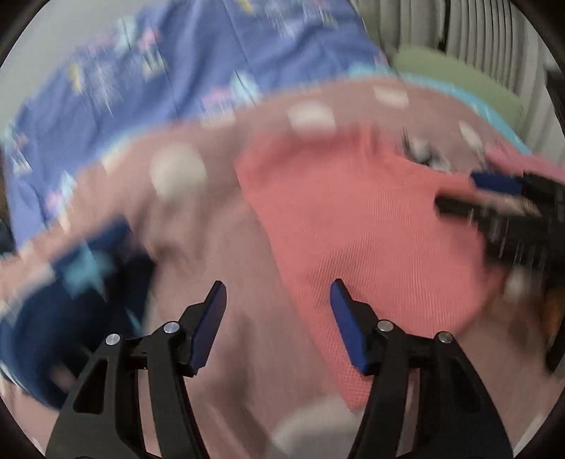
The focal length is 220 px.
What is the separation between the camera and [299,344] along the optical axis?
0.374 feet

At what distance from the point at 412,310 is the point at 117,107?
73.7cm

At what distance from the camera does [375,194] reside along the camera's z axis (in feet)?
0.593

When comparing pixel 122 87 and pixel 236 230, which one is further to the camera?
pixel 122 87

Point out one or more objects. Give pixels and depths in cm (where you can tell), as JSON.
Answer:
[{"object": "green cushion", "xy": [459, 84]}, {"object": "dusty-pink spotted blanket", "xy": [198, 219], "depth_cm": 23.6}, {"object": "coral-pink knitted garment", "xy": [371, 230], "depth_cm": 15.4}, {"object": "purple patterned bedsheet", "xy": [184, 59], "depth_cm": 43.4}]

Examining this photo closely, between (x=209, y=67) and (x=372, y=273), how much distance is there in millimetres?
655

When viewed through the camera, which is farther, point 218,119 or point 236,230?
point 218,119

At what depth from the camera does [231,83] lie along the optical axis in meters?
0.503

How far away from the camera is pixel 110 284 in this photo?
0.474 feet

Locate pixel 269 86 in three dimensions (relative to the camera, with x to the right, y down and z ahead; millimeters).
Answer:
(-28, -405, 520)

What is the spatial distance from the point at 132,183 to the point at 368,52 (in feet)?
2.762

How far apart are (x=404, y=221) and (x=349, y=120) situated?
212mm

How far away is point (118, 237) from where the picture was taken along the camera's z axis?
0.176 m

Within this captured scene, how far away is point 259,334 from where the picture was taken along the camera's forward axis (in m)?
0.122

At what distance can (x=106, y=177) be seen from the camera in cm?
26.0

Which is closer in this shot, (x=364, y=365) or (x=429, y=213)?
(x=364, y=365)

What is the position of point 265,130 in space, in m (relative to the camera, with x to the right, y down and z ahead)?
(-0.020, -0.143, 0.291)

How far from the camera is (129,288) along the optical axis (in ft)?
0.556
